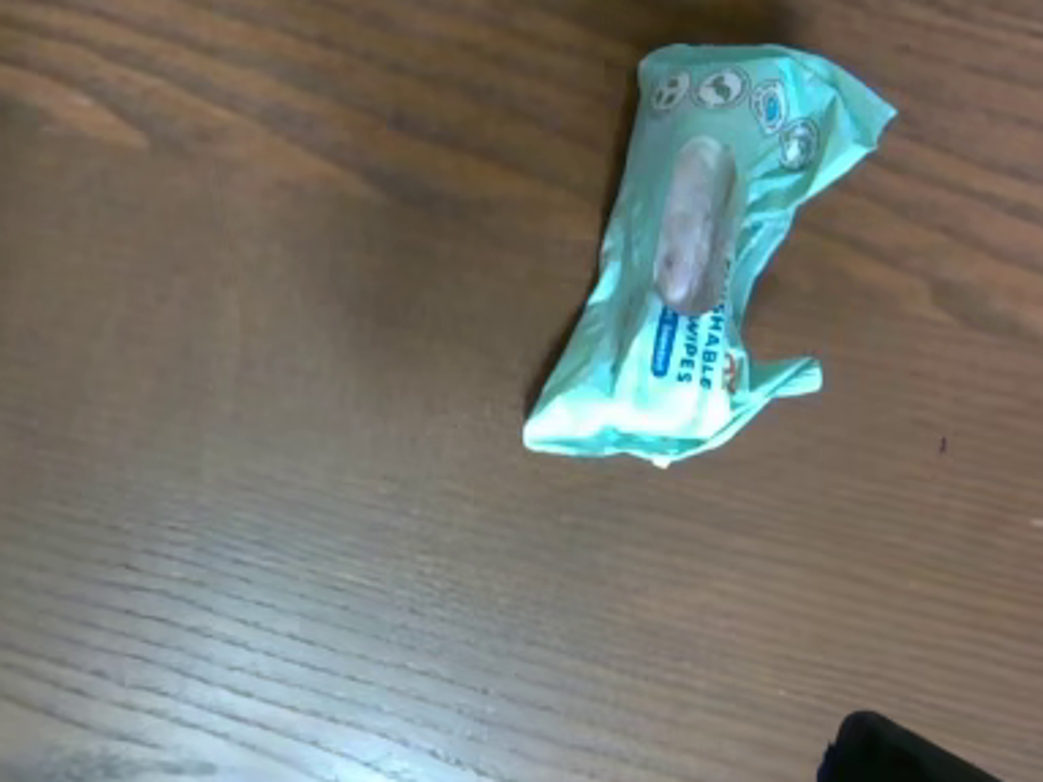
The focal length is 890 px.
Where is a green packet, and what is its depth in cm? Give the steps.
Position in the image: (758, 121)
Endpoints: (654, 462), (786, 50)
Apparent size = sqrt((786 - 654)^2 + (462 - 50)^2) = 433 px
Real size: about 11.1 cm
Distance = focal length * real size / apparent size = 890 * 11.1 / 433 = 22.8 cm
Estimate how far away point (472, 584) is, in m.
0.27
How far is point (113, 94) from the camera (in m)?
0.27
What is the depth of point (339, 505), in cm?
27.2
